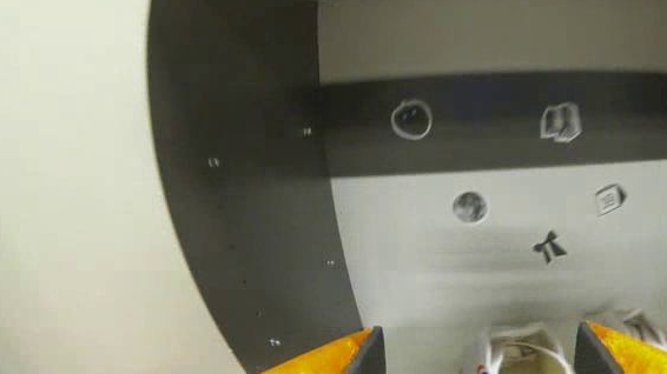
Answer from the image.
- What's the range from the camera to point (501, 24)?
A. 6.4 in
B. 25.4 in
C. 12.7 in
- C.
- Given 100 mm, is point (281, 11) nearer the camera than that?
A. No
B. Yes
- A.
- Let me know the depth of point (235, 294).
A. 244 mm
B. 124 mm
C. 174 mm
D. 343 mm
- A.
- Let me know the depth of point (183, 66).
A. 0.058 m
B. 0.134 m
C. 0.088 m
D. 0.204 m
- D.
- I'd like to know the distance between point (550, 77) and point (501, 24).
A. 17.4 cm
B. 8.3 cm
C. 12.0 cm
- B.
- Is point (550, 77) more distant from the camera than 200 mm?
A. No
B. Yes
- B.
